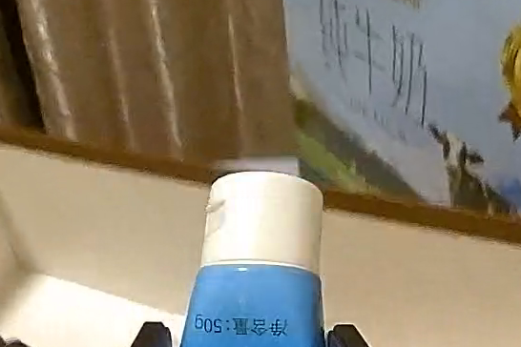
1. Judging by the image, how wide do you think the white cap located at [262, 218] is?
0.024 m.
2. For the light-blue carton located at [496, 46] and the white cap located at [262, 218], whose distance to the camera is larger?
The light-blue carton.
